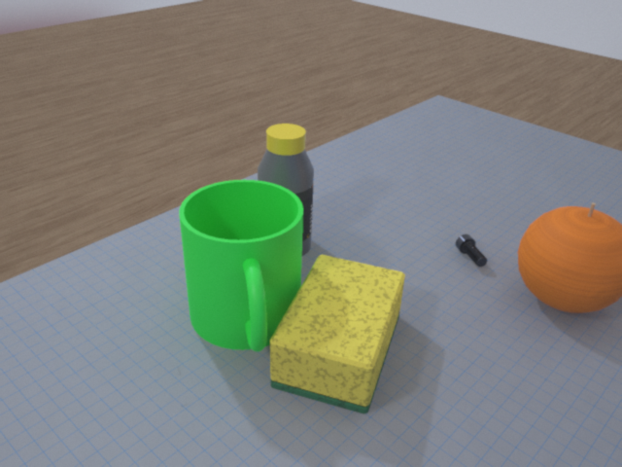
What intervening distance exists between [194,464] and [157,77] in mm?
3628

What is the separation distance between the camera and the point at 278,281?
382 mm

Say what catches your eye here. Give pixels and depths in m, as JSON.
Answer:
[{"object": "bolt", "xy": [470, 250], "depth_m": 0.493}, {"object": "sponge", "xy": [337, 333], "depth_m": 0.360}]

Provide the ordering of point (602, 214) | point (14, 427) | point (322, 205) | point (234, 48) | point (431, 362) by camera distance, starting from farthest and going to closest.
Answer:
1. point (234, 48)
2. point (322, 205)
3. point (602, 214)
4. point (431, 362)
5. point (14, 427)

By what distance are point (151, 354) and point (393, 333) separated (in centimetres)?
16.6

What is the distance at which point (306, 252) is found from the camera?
1.641 feet

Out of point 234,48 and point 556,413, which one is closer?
point 556,413

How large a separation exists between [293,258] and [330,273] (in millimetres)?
36

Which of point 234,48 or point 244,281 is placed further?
point 234,48

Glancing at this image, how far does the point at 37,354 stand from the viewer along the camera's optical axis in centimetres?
39.3

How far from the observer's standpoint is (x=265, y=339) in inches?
13.98

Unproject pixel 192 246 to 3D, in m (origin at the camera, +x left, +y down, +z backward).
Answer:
(0.074, 0.008, -0.370)

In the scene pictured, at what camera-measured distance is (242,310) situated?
384 millimetres

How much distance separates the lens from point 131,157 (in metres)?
2.731

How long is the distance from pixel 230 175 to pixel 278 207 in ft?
7.293

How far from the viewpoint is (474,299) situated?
45.6cm

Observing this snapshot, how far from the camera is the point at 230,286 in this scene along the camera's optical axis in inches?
14.69

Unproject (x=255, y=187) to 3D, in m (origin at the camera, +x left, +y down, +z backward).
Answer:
(0.040, -0.033, -0.422)
